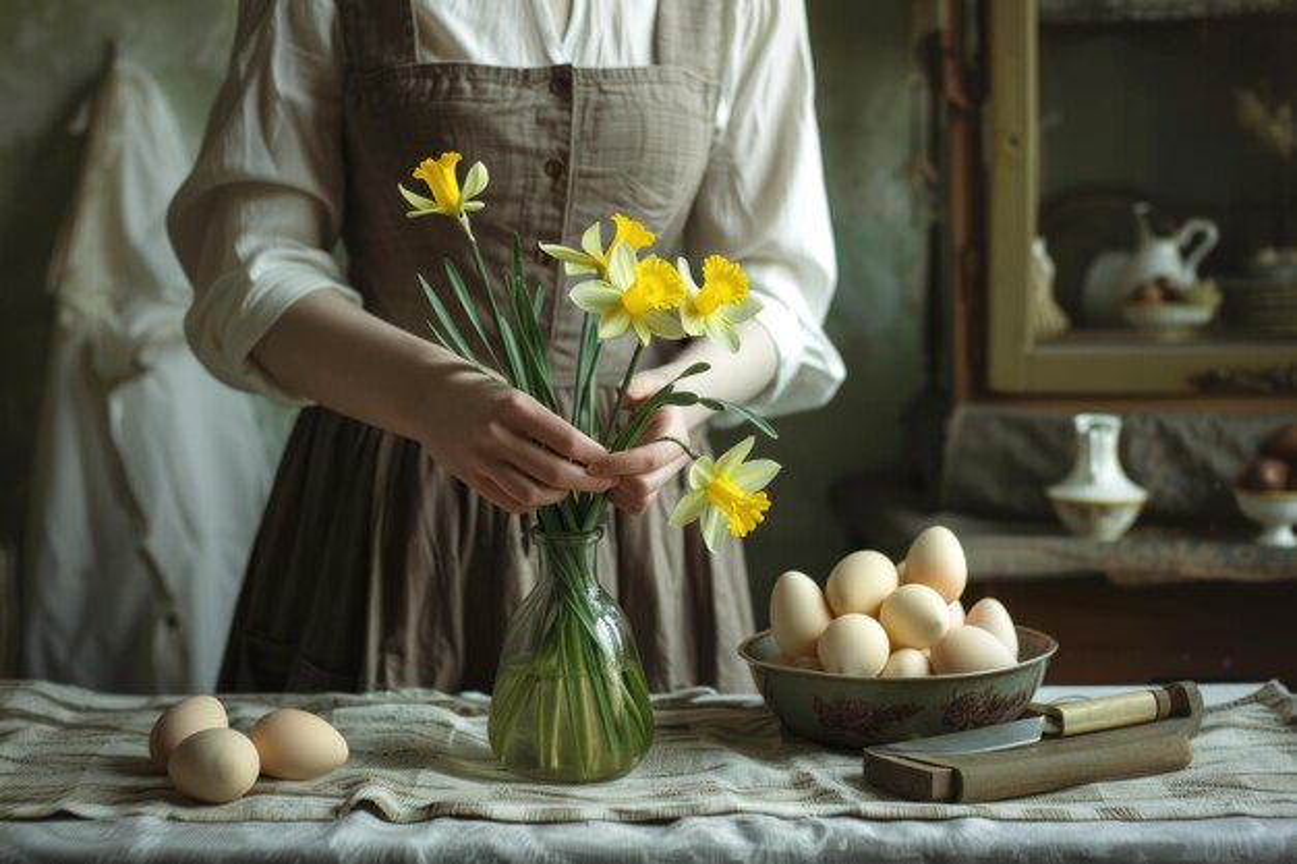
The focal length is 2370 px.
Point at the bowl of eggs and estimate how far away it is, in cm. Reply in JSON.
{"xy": [891, 651], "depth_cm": 156.5}
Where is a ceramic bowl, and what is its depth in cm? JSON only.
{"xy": [896, 695], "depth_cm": 152.5}
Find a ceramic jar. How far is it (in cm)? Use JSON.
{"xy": [1097, 483], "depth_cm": 277.9}
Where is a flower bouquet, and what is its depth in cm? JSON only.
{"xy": [566, 608], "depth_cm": 151.4}
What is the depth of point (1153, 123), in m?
3.067
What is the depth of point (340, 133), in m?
1.957
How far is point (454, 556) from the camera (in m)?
1.942
